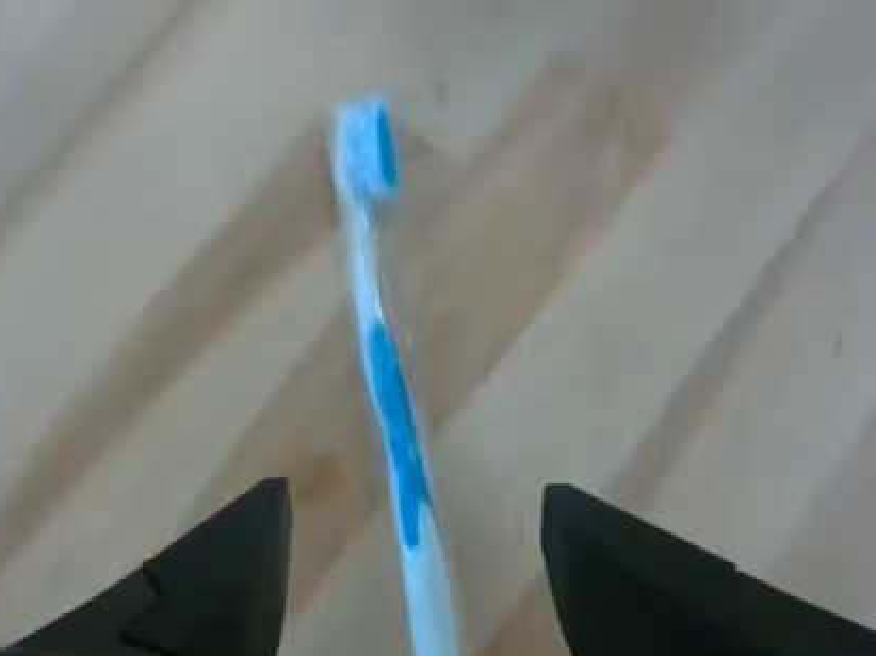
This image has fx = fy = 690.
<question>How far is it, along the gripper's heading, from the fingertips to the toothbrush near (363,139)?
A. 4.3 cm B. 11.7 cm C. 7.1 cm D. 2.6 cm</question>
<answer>B.</answer>
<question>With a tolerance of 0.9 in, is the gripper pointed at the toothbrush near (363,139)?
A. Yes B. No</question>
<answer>B.</answer>
